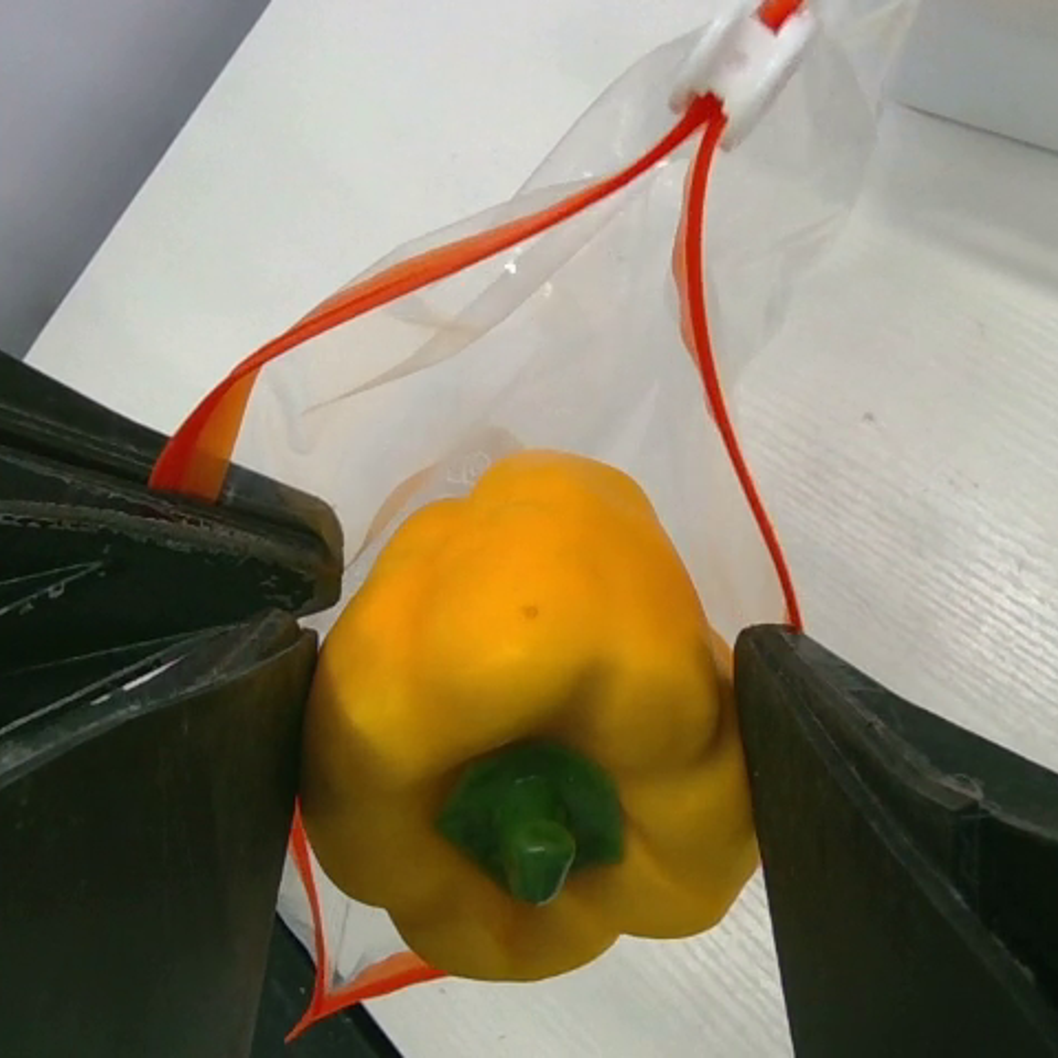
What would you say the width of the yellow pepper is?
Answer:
~6.0cm
